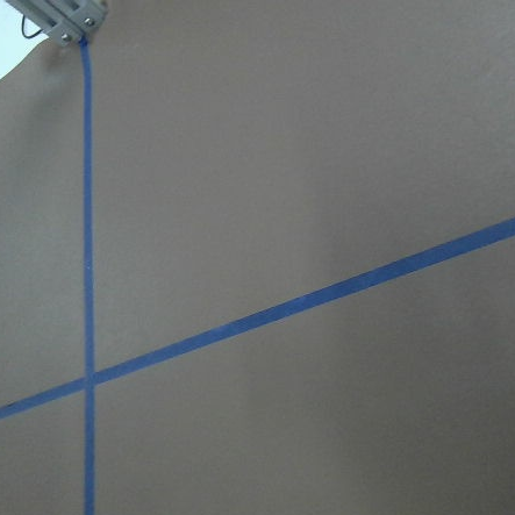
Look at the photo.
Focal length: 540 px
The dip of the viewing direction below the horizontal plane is 52 deg.
